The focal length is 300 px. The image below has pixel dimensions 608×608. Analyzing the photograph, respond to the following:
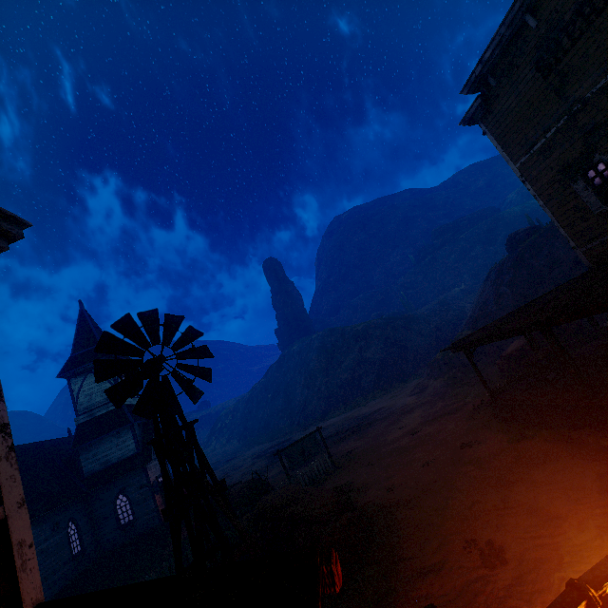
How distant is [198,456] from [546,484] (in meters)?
9.07

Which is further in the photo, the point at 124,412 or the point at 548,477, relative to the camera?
the point at 124,412

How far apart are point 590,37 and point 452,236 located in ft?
229

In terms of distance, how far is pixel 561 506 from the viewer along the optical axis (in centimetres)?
700

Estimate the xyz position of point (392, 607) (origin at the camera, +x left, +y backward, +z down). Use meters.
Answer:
(-1.90, -6.51, 6.50)

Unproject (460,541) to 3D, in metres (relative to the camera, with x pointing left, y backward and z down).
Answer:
(-3.82, -7.42, 5.81)

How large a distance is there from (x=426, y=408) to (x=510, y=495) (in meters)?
13.6

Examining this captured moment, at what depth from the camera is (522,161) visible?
38.7ft

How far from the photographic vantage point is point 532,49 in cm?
1015

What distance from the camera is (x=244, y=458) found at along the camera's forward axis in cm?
4059

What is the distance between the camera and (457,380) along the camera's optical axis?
987 inches

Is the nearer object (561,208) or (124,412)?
(561,208)

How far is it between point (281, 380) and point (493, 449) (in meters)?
55.6

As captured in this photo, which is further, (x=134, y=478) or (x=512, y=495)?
(x=134, y=478)

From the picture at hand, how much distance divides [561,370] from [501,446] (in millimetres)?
4559

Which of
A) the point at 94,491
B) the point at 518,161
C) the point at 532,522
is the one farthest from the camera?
the point at 94,491

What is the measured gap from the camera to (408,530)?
882 centimetres

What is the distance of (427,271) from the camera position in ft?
241

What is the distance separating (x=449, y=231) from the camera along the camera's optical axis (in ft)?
246

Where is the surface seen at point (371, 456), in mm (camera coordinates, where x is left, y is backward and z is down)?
(-3739, -16734, 8393)

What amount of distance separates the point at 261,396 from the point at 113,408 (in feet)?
149

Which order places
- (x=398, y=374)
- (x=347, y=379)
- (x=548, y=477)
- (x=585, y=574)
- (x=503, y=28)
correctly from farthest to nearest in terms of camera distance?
(x=347, y=379)
(x=398, y=374)
(x=503, y=28)
(x=548, y=477)
(x=585, y=574)

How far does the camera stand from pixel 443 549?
24.4ft
